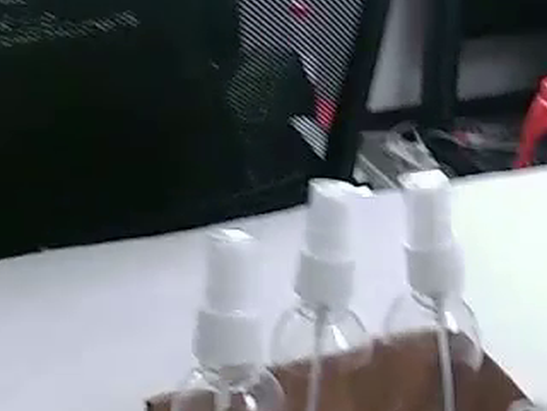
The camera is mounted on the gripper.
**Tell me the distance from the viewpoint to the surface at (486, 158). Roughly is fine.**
Around 2541 mm.

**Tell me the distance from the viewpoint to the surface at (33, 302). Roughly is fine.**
Around 472 mm.

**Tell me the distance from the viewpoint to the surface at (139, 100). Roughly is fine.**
Around 643 mm.

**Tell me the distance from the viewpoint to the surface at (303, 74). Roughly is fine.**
Around 696 mm.

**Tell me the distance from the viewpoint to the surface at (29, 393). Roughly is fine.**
Around 403 mm.

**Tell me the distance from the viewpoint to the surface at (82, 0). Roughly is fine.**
Around 573 mm.

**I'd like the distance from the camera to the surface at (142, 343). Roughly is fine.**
Around 438 mm.

